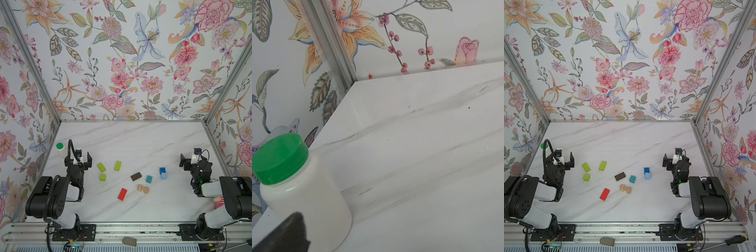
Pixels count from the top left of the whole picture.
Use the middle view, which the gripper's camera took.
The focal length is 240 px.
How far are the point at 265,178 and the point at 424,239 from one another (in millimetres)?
140

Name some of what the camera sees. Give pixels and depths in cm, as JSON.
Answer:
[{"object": "green cap", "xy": [280, 159], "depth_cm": 20.6}]

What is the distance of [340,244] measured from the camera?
26.0cm

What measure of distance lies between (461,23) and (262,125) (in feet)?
1.246

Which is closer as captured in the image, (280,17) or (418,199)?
(418,199)

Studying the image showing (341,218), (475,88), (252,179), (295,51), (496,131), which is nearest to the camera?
(341,218)

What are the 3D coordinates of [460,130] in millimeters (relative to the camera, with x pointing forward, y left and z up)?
(312, -111, -5)

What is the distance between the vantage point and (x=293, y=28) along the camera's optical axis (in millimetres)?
458

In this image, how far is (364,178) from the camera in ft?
1.025

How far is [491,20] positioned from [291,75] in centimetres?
38.2

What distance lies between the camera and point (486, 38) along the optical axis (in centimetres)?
43.3

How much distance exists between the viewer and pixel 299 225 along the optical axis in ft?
0.341

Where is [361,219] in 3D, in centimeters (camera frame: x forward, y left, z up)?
(27.2, 1.3, -8.8)

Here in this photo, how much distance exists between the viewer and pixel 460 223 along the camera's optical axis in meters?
0.226

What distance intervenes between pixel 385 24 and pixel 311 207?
37.2cm

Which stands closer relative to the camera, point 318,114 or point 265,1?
point 265,1

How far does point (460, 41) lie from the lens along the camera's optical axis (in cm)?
45.5

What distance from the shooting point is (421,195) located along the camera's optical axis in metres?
0.264
